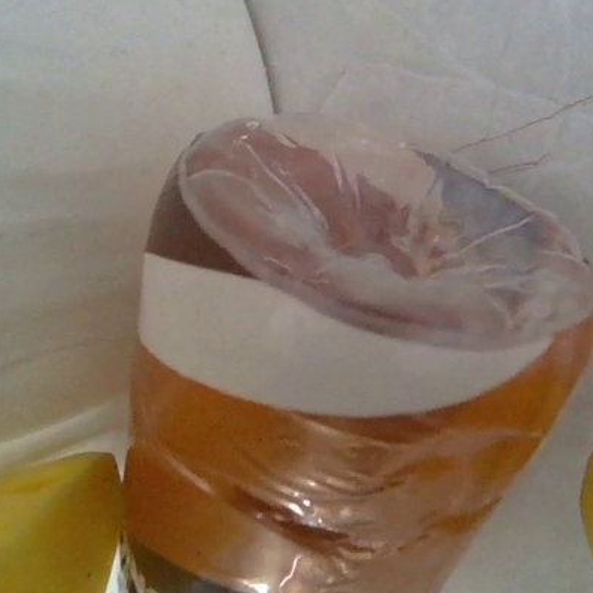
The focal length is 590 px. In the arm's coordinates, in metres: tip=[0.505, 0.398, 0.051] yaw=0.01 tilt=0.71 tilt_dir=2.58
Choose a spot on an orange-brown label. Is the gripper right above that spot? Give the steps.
Orange-brown label: at (350, 394)
Where the gripper would land: (352, 482)
Gap right in the image ~ 0.015 m
Gap up in the image ~ 0.024 m
Image right, in the arm's axes = (cos(yaw), sin(yaw)) = (cos(0.01), sin(0.01)) = (1.000, 0.010)
Image up, in the arm's axes = (-sin(yaw), cos(yaw)) = (-0.010, 1.000)
Move = gap right * image right + gap up * image up = 0.015 * (1.000, 0.010) + 0.024 * (-0.010, 1.000) = (0.015, 0.024) m
New position = tip + move = (0.505, 0.398) + (0.015, 0.024) = (0.520, 0.422) m
Length of the move = sqrt(0.015**2 + 0.024**2) = 0.028 m
Lined up (within 0.02 m)? 0.028 >= 0.02, so no
